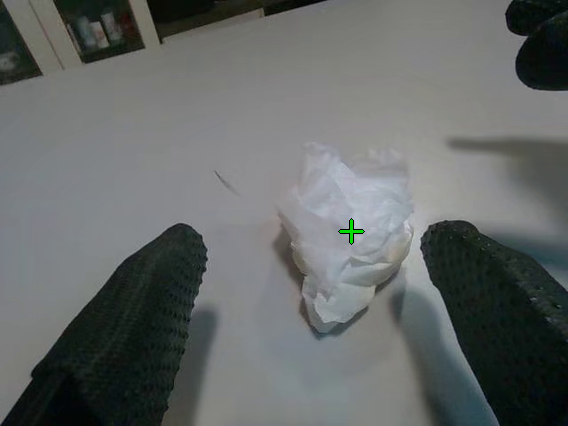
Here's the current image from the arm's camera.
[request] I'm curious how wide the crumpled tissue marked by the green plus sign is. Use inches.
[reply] Roughly 1.7in.
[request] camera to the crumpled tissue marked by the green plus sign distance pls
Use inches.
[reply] Roughly 4.6in.
